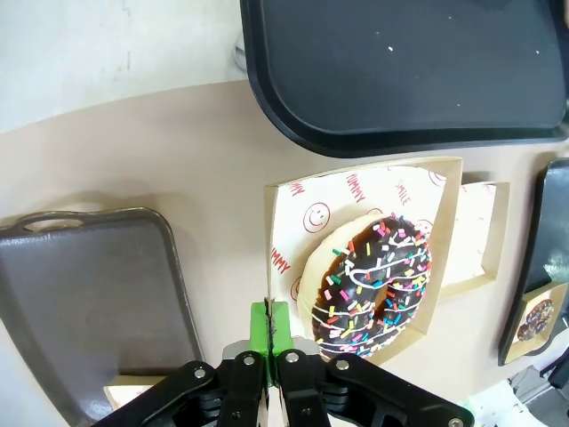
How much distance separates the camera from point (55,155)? about 282 mm
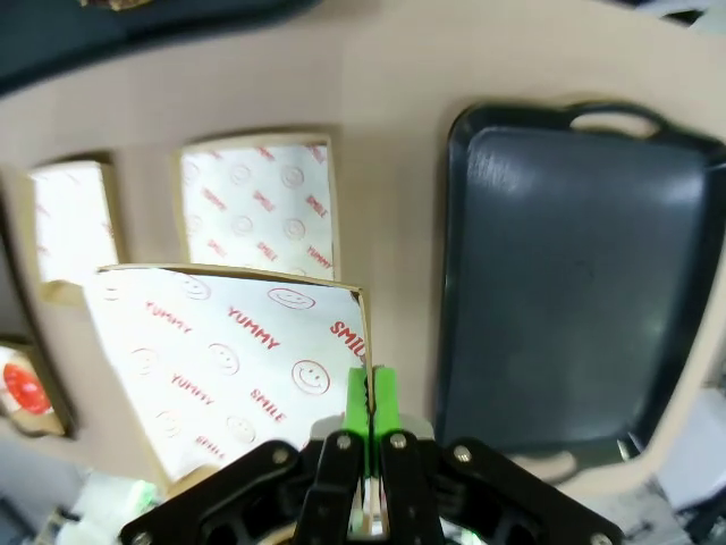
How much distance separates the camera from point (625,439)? about 422 mm
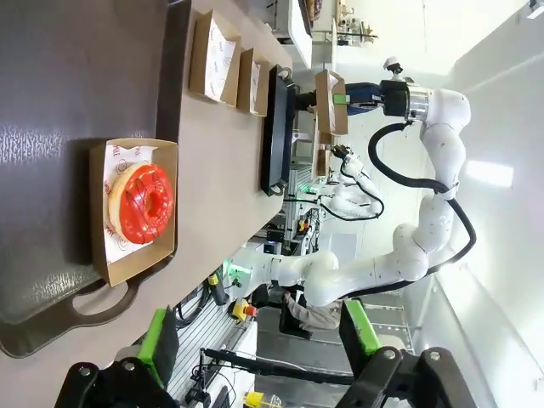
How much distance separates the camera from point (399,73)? about 683 mm
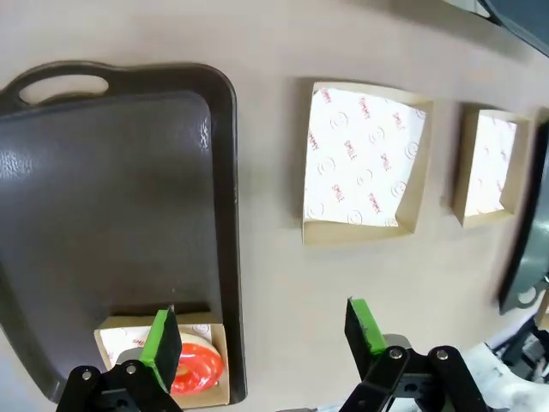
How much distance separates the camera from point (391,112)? about 286 mm
